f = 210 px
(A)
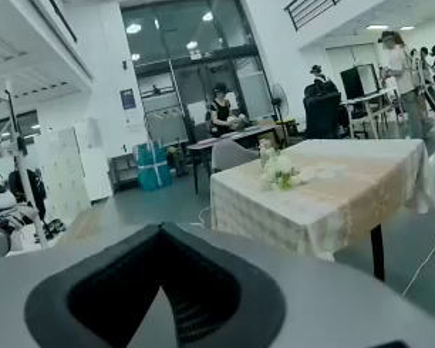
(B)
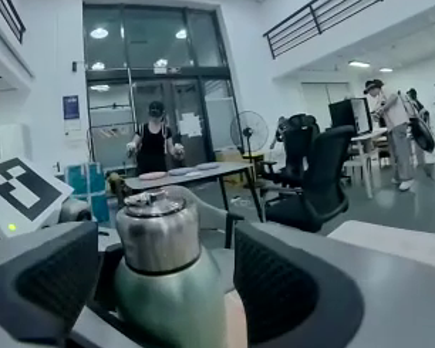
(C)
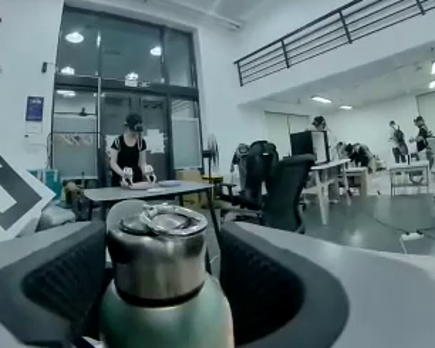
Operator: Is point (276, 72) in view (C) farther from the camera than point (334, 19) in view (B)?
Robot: yes
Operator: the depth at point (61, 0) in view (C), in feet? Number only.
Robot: 8.5
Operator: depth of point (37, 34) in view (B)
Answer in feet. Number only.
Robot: 8.2
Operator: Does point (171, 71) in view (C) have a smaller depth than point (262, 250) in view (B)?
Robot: no
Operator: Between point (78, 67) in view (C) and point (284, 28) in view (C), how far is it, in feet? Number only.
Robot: 16.0
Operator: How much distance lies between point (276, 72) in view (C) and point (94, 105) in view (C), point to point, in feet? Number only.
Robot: 13.9
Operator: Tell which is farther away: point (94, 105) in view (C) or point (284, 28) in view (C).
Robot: point (284, 28) in view (C)
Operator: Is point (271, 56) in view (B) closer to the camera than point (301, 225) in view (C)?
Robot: no
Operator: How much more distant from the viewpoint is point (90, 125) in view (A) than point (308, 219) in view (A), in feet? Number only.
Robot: 10.3
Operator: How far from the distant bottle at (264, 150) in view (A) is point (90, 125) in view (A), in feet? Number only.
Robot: 12.8
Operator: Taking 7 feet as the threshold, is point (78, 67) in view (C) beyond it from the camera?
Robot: yes
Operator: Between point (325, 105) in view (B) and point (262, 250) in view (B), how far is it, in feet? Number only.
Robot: 25.0
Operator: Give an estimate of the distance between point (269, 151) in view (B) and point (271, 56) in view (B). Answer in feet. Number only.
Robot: 8.5
